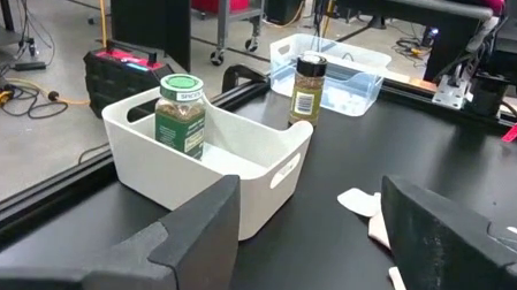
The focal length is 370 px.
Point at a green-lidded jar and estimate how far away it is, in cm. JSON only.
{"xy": [181, 115], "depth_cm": 39.2}
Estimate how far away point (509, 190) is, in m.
0.487
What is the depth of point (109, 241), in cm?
33.7
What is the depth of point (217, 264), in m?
0.080
